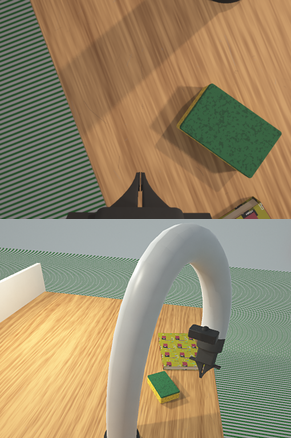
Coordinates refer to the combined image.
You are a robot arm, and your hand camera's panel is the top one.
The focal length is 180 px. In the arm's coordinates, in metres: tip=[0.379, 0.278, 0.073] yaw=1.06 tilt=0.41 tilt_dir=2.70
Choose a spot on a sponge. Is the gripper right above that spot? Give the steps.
Sponge: at (229, 130)
Going straight down, the gripper lands at: (142, 156)
Gap right in the picture ≈ 0.099 m
Gap up in the picture ≈ 0.037 m
Picture right, in the arm's axes = (cos(yaw), sin(yaw)) = (cos(1.06), sin(1.06)) = (0.489, 0.872)
Picture up, in the arm's axes = (-sin(yaw), cos(yaw)) = (-0.872, 0.489)
Move = gap right × picture right + gap up × picture up = 0.099 × (0.489, 0.872) + 0.037 × (-0.872, 0.489) = (0.016, 0.104) m
Goal = tip + move = (0.379, 0.278) + (0.016, 0.104) = (0.395, 0.382) m
Distance to move = √(0.016² + 0.104²) = 0.105 m
Lined up (within 0.02 m)? 0.105 ≥ 0.02, so no
